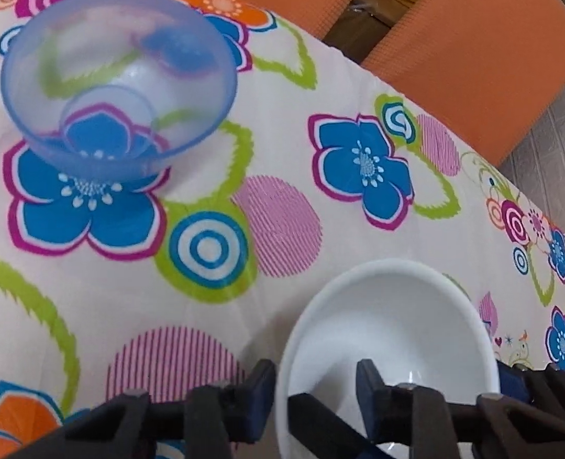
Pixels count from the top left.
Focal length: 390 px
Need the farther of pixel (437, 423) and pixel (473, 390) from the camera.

pixel (473, 390)

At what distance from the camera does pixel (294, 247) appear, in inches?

7.6

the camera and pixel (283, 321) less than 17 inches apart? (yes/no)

yes

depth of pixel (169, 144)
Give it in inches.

7.1

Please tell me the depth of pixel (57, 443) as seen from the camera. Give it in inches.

2.5

